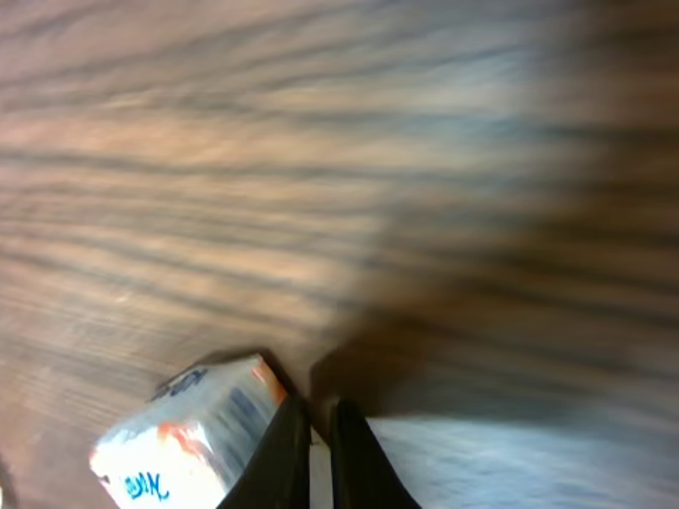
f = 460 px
**Question:** I'd like the distance from the camera to the point at (139, 232). Tell me briefly.
**Answer:** About 10.4 centimetres.

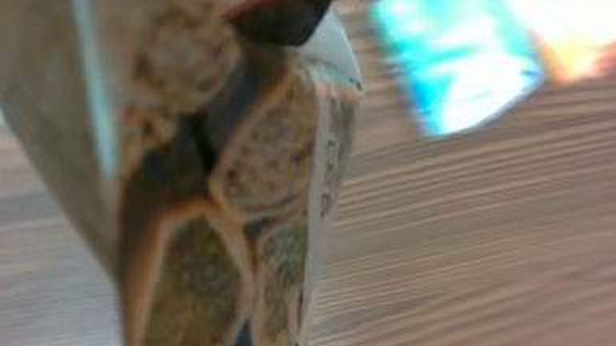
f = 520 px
**Question:** I'd like the distance from the camera to the point at (436, 249). Tell me briefly.
**Answer:** About 29.4 centimetres.

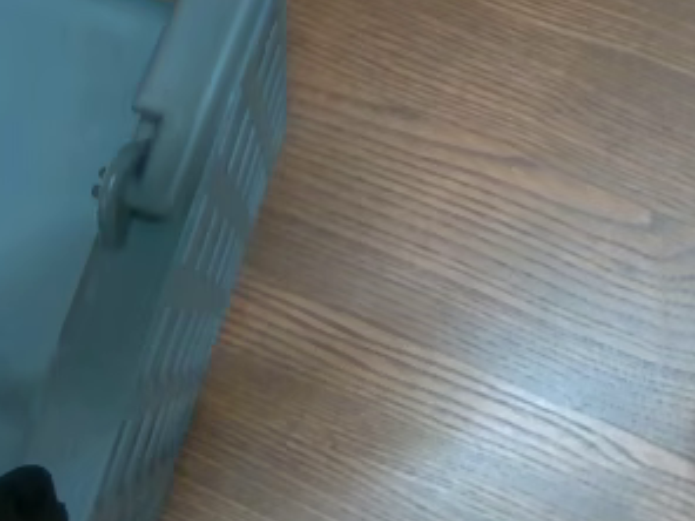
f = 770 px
**Question:** I'd like the distance from the camera to the point at (118, 170). Tell me briefly.
**Answer:** About 15.0 centimetres.

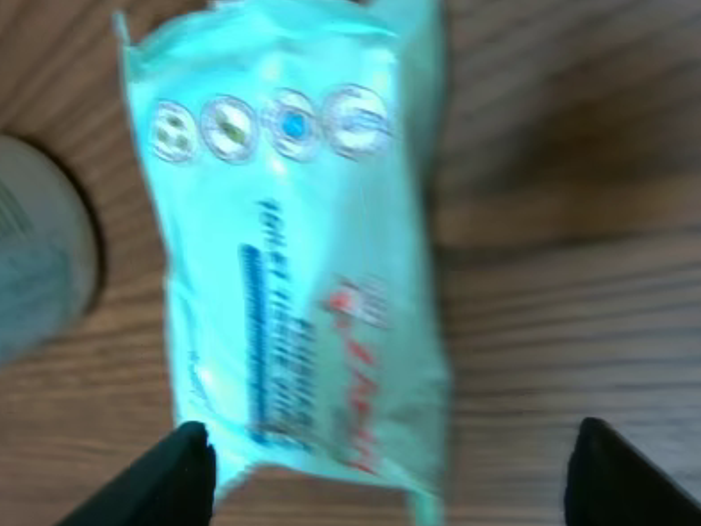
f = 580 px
**Question:** I'd like the distance from the camera to the point at (584, 63). Tell me briefly.
**Answer:** About 11.3 centimetres.

